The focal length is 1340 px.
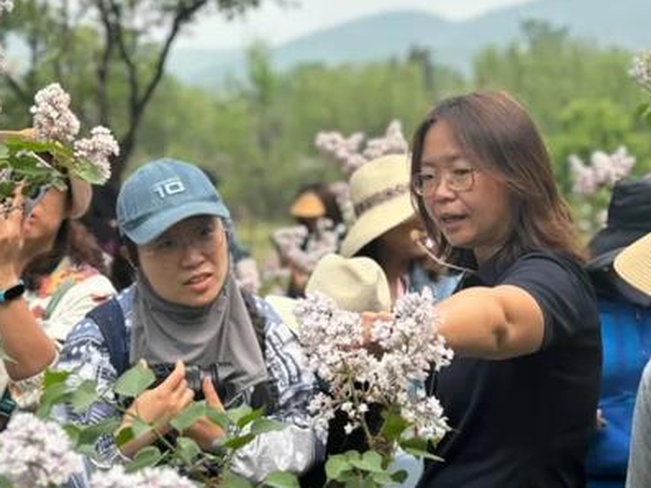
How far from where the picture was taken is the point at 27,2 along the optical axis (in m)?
12.6

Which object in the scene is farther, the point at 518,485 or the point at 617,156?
the point at 617,156

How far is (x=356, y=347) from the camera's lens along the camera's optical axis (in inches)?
79.0

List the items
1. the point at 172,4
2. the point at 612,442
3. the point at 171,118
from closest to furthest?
the point at 612,442
the point at 172,4
the point at 171,118

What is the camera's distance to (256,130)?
69844 mm

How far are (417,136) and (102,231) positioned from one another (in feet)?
6.83

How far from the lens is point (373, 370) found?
199cm

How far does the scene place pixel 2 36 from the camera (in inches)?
510

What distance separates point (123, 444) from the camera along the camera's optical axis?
1.84 metres

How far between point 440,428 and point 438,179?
995 millimetres

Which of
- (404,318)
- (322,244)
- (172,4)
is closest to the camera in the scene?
(404,318)

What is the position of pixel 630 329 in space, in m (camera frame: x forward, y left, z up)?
(3.84, -0.88, -0.25)

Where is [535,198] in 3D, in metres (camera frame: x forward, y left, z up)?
(2.90, -0.46, 0.10)

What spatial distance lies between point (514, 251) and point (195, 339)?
786mm

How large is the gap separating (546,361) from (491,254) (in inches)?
11.4

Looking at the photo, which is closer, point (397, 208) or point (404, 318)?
point (404, 318)

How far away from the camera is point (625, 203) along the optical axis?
4.26 meters

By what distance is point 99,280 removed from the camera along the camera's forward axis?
383 centimetres

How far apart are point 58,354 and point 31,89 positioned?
983 centimetres

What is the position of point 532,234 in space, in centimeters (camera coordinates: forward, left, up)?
(287, -45, 2)

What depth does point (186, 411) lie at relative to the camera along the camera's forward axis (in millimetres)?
1890

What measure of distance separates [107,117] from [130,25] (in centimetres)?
99

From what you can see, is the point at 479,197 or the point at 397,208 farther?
the point at 397,208
